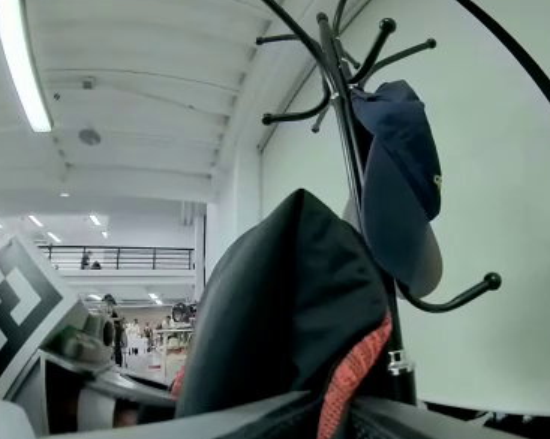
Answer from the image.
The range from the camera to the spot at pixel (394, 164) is 18.7 centimetres.
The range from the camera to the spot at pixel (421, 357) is 44.2 centimetres.
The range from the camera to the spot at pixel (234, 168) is 210.7 centimetres.
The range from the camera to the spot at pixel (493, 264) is 34.3 centimetres.
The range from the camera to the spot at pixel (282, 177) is 158.9 centimetres.
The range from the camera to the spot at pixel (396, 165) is 18.7 centimetres.
